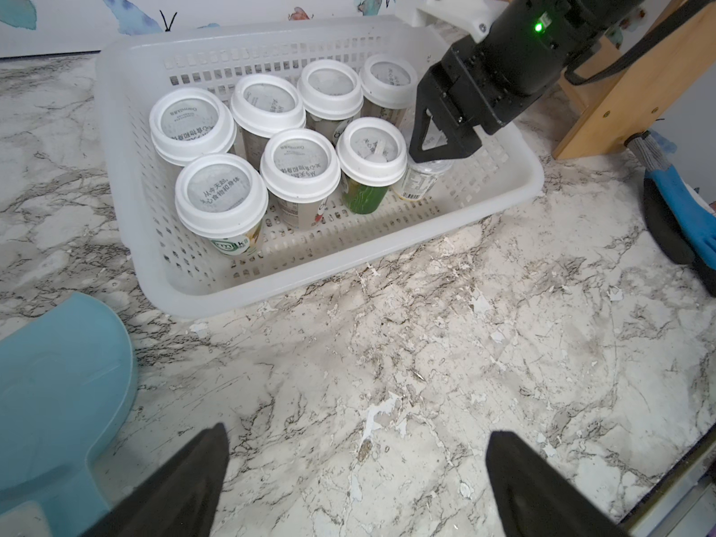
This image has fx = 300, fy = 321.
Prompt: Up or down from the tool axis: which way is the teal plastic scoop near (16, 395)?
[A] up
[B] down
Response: B

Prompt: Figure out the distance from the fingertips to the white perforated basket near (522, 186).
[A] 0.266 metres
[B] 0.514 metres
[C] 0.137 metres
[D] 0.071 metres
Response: A

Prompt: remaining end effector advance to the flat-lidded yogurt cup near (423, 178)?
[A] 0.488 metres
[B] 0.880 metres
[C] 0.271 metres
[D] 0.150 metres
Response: C

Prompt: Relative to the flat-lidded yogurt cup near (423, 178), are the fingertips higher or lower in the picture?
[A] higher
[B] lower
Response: B

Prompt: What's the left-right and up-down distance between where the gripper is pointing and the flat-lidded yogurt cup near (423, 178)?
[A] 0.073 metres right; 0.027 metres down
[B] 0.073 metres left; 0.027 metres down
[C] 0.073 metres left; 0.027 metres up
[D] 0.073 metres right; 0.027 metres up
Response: D

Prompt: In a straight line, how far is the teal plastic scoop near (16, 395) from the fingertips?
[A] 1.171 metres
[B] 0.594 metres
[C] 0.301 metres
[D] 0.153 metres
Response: C

